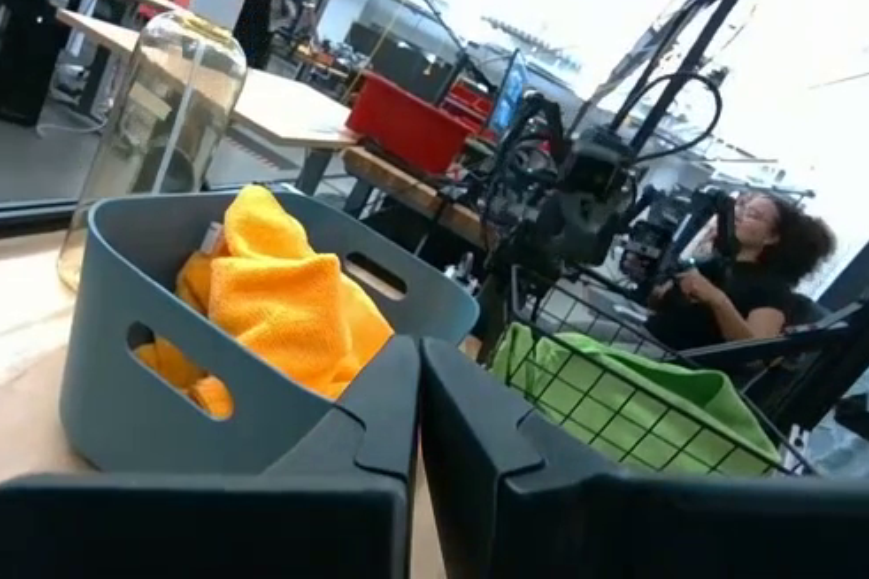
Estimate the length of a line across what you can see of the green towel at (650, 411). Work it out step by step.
Actual size ≈ 24.6 cm
Opposite edges: (493, 369), (772, 444)
Size in the image = √((772 − 493)² + (444 − 369)²) = 289 px
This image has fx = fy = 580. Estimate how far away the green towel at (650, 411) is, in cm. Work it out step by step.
Distance = focal length × actual size / size in the image = 580 × 24.6 / 289 = 49.4 cm
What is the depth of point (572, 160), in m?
0.589
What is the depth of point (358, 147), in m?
2.024
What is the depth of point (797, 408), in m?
0.681
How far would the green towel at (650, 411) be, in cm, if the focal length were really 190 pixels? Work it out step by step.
Distance = focal length × actual size / size in the image = 190 × 24.6 / 289 = 16.2 cm
